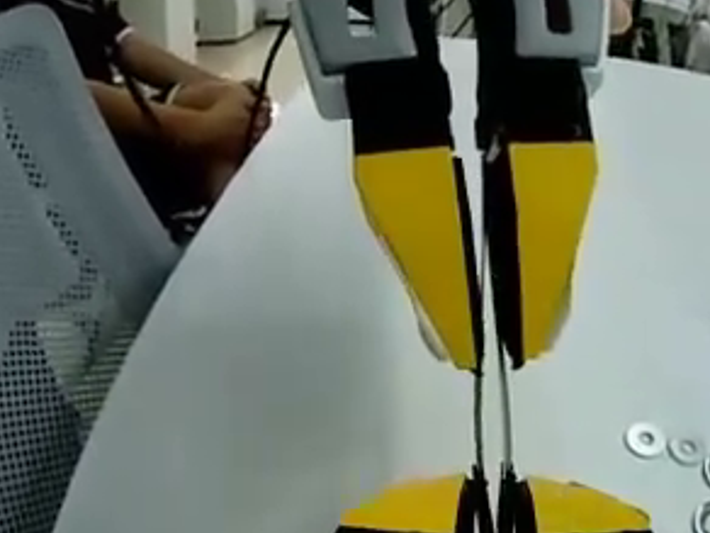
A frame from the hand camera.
Question: The point at (555, 20) or the point at (618, 344): which one is farther away from the camera?
Answer: point at (618, 344)

Question: Which of the point at (609, 86) and the point at (633, 161) is at the greater distance from the camera?
Answer: point at (609, 86)

Question: is the point at (266, 237) further away than 70 centimeters from cam
Answer: no

Question: Which object lies further away from the lens, the point at (331, 485) or the point at (667, 349)?
Answer: point at (667, 349)

